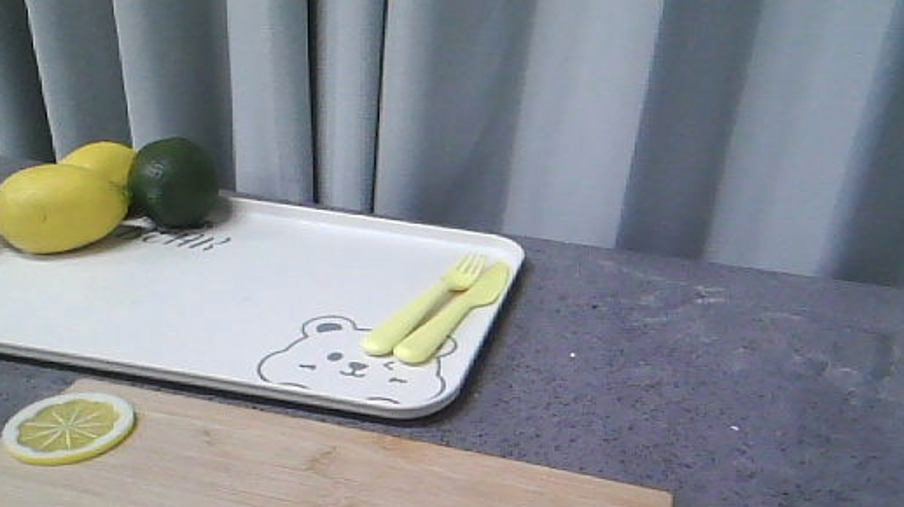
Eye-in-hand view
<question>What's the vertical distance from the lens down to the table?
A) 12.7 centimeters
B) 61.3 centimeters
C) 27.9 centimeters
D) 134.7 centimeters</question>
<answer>C</answer>
